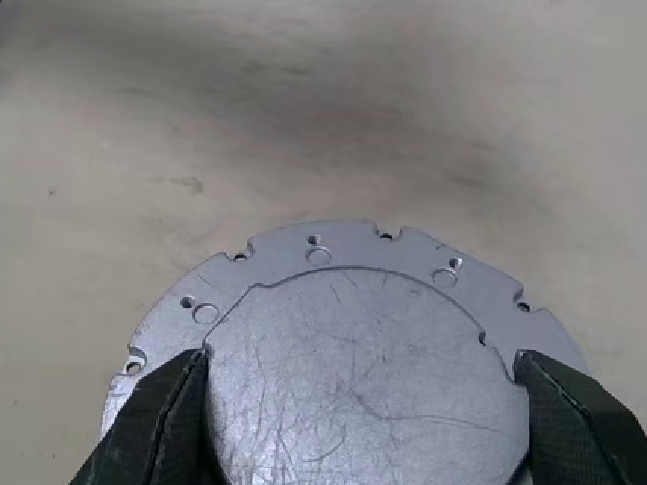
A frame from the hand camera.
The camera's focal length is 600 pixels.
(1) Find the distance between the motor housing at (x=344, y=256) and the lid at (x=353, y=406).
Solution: 3.1 centimetres
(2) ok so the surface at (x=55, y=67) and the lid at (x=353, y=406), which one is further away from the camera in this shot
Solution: the surface at (x=55, y=67)
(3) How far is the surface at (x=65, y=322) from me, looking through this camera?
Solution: 13.1 centimetres
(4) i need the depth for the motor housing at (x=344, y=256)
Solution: 11.6 centimetres
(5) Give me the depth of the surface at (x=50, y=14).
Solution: 19.8 centimetres
